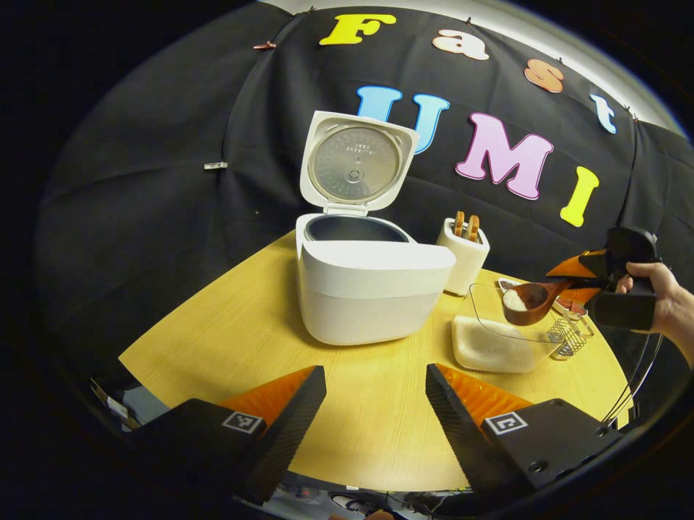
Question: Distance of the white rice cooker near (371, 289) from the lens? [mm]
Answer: That's 277 millimetres.

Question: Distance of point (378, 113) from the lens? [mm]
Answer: That's 658 millimetres.

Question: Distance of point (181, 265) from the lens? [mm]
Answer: That's 729 millimetres.

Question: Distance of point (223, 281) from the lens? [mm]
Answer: That's 487 millimetres.

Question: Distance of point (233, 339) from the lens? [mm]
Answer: That's 345 millimetres.

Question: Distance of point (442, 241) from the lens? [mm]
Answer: That's 530 millimetres.

